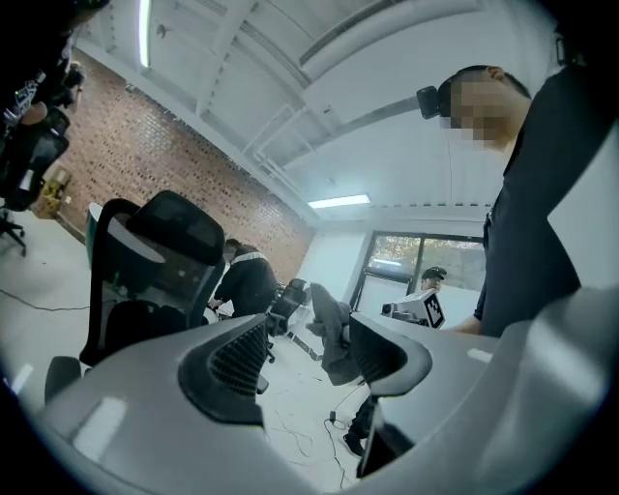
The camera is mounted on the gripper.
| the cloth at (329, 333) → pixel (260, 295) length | 4.2 ft |
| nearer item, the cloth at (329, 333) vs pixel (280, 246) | the cloth at (329, 333) |
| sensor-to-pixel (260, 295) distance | 4.2 ft |
